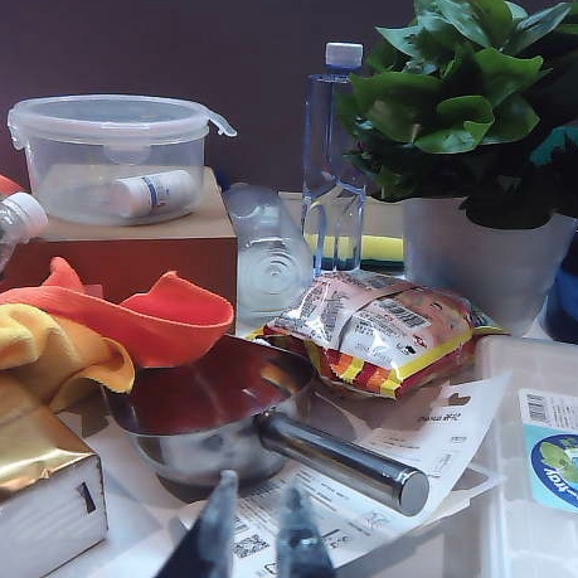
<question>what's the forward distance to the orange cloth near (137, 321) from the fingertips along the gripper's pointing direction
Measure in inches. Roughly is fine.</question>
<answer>9</answer>
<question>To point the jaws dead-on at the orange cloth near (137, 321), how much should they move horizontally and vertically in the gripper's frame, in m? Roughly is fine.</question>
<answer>0.11 left, 0.14 down</answer>
